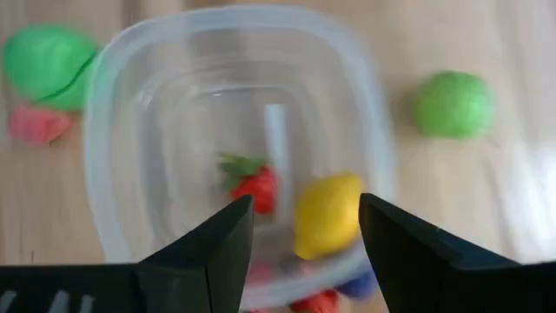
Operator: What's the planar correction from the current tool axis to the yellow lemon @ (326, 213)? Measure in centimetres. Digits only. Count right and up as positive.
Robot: [+1.5, -3.4]
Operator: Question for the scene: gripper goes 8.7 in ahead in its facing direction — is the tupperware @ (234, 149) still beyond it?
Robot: no
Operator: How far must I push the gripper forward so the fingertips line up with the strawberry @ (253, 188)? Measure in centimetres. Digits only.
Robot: 7.9
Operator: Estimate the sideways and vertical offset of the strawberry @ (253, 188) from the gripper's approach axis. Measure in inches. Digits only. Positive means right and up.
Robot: [-1.2, -1.3]
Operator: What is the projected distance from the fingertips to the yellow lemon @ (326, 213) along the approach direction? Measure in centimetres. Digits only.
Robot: 5.1
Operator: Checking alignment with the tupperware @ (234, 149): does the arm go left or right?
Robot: left
